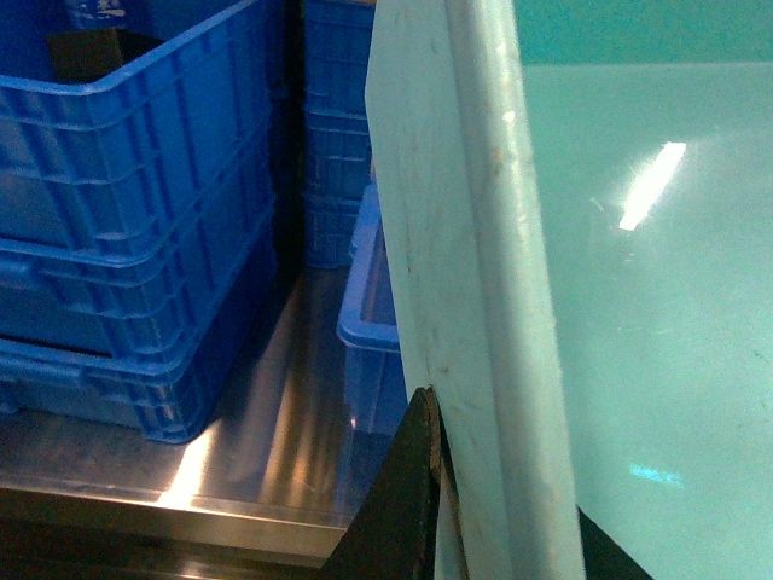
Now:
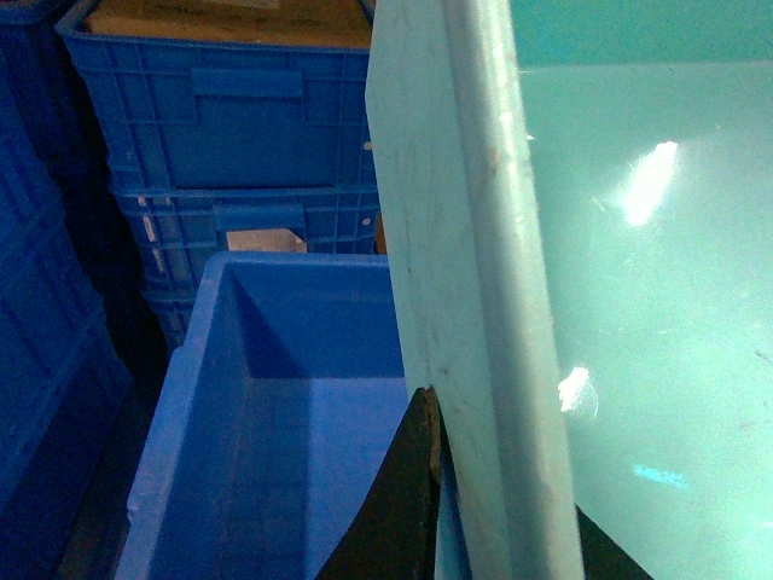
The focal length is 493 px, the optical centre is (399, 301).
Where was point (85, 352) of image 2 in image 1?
[264, 225]
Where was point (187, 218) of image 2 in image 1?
[349, 135]
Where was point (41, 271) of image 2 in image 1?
[256, 156]
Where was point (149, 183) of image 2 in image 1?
[330, 105]
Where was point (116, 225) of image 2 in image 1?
[295, 140]
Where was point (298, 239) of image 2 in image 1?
hidden
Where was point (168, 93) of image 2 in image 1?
[358, 42]
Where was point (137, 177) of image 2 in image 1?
[324, 100]
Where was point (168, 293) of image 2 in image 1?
[321, 196]
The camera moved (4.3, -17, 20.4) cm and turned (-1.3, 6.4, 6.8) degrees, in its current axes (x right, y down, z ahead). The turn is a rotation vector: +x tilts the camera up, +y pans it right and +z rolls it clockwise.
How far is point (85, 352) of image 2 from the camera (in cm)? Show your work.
In image 1: (264, 225)
Lens distortion: small
Without the rotation = (264, 225) rotated by (1.3, -6.4, -6.8) degrees = (193, 231)
Shift in y = 231 − 352 = -121 px
Pixels from centre = 231 − 301 = -70 px
Depth = (focal length × move down − pixels from centre × move ahead) / shift = (493 × (-17) − (-70) × 20.4) / (-121) = (-8381 − (-1428)) / (-121) = -6953 / (-121) = 57.5 cm
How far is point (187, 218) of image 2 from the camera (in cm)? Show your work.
In image 1: (349, 135)
Lens distortion: small
Without the rotation = (349, 135) rotated by (1.3, -6.4, -6.8) degrees = (271, 130)
Shift in y = 130 − 218 = -88 px
Pixels from centre = 130 − 301 = -171 px
Depth = (focal length × move down − pixels from centre × move ahead) / shift = (493 × (-17) − (-171) × 20.4) / (-88) = (-8381 − (-3488.4)) / (-88) = -4892.6 / (-88) = 55.6 cm
